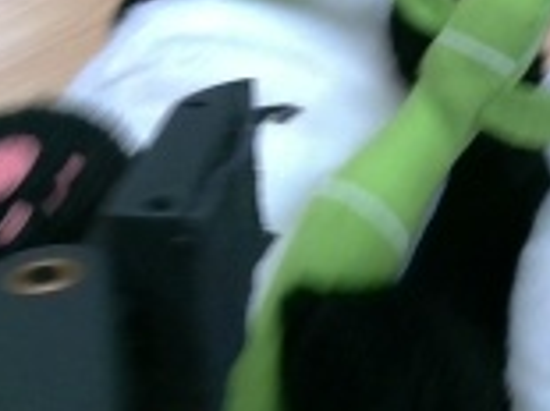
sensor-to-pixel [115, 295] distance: 7.3cm
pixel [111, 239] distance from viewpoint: 7.6cm
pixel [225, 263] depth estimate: 8.4cm
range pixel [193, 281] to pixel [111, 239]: 0.9cm
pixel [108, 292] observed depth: 7.2cm
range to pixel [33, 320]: 6.8cm
